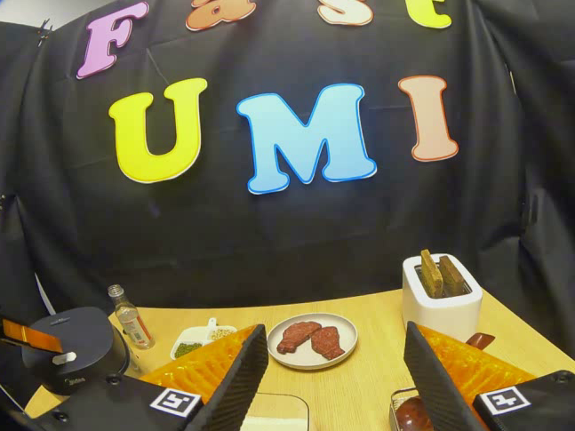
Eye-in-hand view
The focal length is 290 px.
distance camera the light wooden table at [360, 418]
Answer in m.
0.338m.
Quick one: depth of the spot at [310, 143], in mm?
I'd say 761mm.
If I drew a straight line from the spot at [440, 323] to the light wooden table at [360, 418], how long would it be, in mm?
About 228mm, straight-line.
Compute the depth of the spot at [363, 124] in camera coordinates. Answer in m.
The depth is 0.767m.
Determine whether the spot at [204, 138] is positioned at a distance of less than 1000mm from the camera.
yes
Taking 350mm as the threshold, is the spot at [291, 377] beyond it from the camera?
yes
